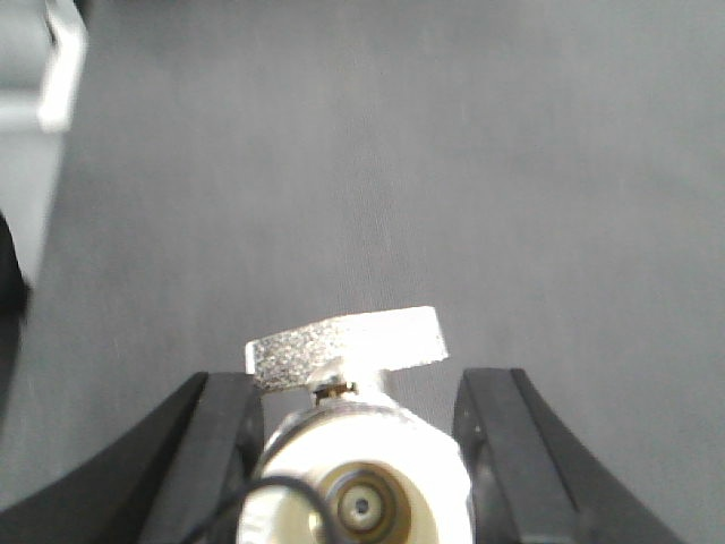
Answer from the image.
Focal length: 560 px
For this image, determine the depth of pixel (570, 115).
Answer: About 594 mm.
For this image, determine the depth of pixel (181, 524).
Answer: About 77 mm.
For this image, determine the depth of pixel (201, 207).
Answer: About 545 mm.
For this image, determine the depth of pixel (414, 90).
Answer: About 624 mm.
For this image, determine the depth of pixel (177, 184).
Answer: About 563 mm.
